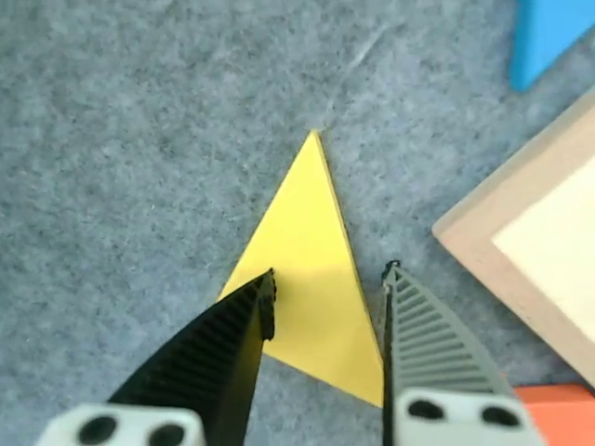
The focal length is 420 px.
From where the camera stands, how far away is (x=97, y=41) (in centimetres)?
10.3

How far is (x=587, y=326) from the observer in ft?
0.437

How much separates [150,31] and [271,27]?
29mm

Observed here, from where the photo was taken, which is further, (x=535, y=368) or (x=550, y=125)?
(x=535, y=368)

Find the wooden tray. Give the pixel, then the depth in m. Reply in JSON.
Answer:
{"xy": [483, 242], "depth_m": 0.114}

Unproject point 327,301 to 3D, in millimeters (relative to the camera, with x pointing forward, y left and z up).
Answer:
(127, -9, -24)

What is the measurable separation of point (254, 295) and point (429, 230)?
0.177ft

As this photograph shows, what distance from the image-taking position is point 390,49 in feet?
0.334

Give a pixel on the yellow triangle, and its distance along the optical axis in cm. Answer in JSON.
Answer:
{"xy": [302, 224], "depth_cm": 11.9}

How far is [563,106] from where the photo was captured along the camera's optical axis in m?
0.107

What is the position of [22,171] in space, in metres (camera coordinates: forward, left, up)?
(0.117, 0.076, 0.014)

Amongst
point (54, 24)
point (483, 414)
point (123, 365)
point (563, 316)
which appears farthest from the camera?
point (123, 365)

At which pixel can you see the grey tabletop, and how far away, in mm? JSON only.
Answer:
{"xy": [140, 139], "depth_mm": 113}

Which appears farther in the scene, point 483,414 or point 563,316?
point 563,316

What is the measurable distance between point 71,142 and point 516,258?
0.423ft

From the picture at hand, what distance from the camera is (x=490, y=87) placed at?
105mm

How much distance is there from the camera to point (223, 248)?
4.92 inches

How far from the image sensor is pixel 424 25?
9.9 centimetres

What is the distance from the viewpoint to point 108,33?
0.102 meters

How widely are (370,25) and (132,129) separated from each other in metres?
0.066
